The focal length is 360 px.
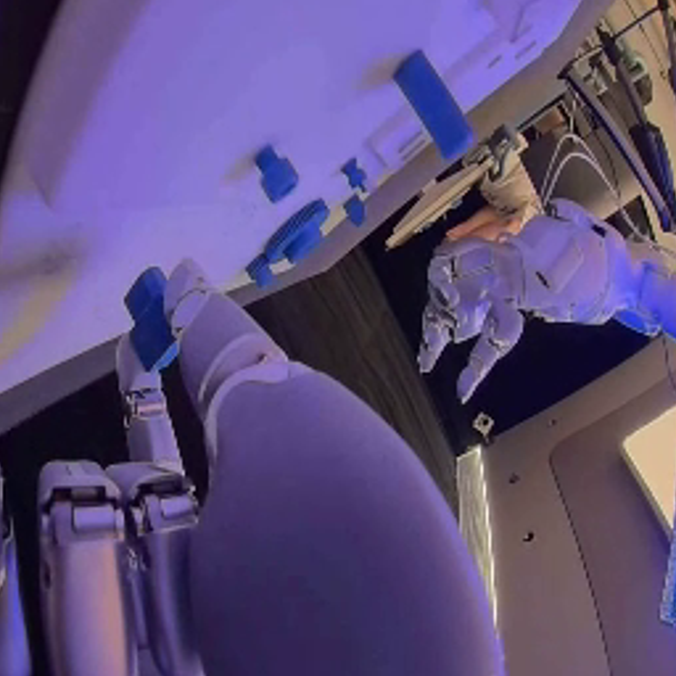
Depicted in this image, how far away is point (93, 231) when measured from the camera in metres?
0.099

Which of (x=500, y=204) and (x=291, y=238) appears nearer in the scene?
(x=291, y=238)

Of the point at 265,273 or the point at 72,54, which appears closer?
the point at 72,54

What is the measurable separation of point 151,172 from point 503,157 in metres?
1.662

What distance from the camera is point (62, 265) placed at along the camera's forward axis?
0.099 metres

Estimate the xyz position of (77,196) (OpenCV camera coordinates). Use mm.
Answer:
(-55, -29, 64)

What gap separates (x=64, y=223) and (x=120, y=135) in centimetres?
4.1

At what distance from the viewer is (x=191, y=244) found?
17.3 cm

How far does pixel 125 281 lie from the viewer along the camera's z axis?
0.148 m

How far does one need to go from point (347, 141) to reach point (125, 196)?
0.441 ft

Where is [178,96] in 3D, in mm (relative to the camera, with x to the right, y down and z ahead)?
(-31, -43, 67)

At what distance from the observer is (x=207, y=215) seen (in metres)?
0.161

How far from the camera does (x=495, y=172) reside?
154.0cm

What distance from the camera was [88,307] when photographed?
14.0 cm

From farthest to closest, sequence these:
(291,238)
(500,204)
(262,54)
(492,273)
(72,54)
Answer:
(500,204) > (492,273) > (291,238) > (262,54) > (72,54)

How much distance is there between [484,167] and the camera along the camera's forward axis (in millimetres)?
1545

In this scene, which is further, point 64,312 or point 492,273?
point 492,273

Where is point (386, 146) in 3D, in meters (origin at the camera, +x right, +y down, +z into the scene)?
(0.040, -0.111, 0.256)

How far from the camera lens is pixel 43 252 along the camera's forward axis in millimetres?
84

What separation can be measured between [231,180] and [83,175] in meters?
0.067

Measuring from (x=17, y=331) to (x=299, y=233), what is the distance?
20.8cm

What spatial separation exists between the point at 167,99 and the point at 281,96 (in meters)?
0.042

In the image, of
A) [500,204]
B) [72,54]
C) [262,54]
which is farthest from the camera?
[500,204]
